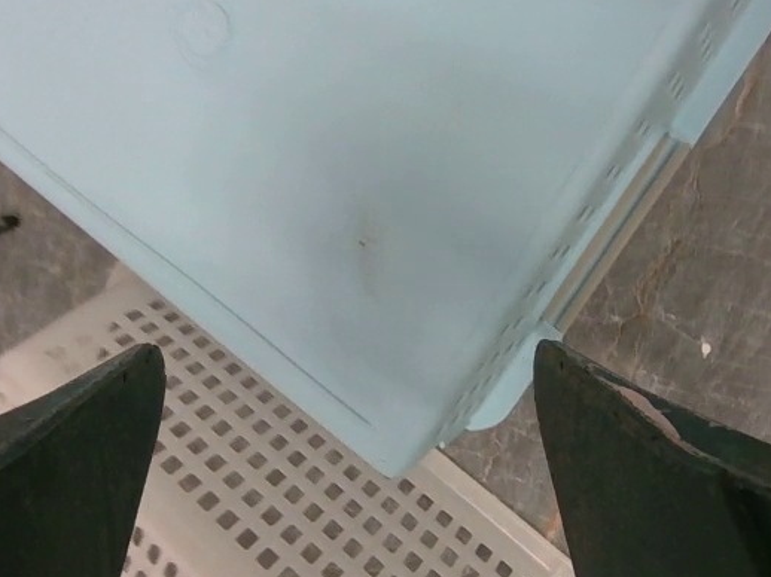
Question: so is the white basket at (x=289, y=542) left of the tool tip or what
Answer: yep

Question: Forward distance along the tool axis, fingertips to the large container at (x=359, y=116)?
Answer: about 7.9 cm

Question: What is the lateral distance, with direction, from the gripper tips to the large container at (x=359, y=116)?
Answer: right: 0.4 cm

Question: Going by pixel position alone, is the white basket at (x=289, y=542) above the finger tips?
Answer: nope

